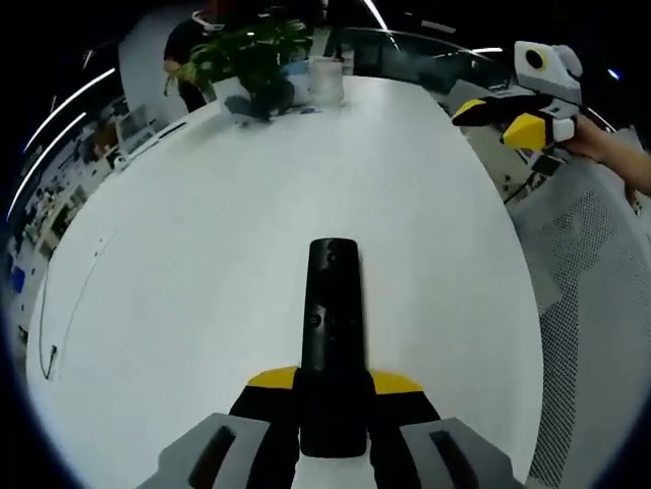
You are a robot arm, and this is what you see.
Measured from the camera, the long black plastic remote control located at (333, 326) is 12.1 cm away.
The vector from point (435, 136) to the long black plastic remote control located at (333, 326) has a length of 42.5 cm.
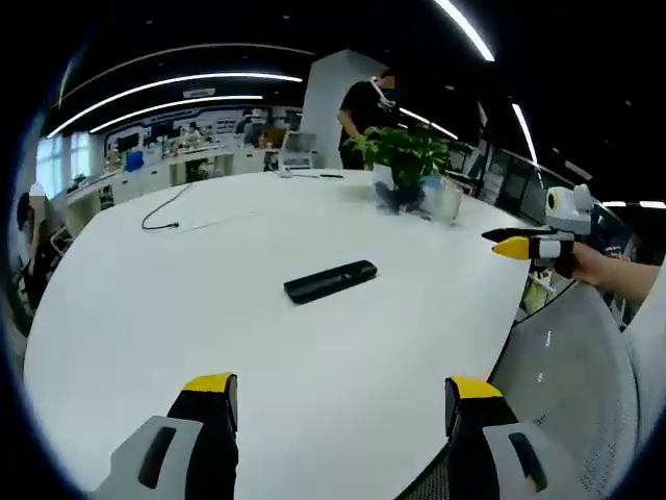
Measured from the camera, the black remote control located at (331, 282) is 31.2 cm away.
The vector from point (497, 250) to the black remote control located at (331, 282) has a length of 23.7 cm.
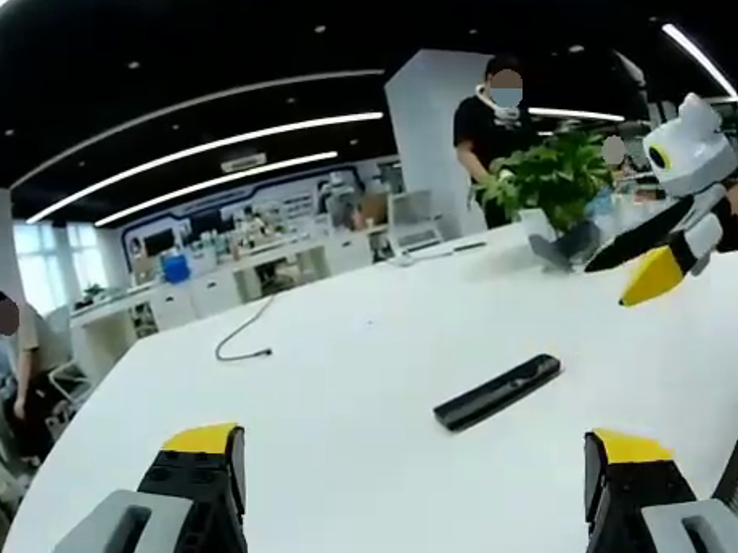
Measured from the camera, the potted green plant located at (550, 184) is 66.6 cm away.
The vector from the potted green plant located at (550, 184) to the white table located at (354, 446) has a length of 66.8 cm.
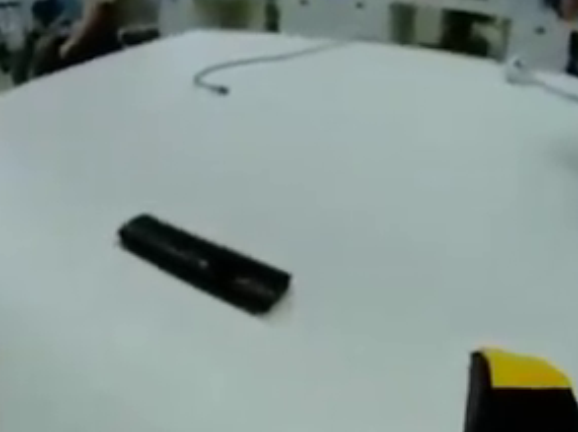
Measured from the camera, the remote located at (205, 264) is 30.6 cm away.
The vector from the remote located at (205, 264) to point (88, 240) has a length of 12.1 cm.
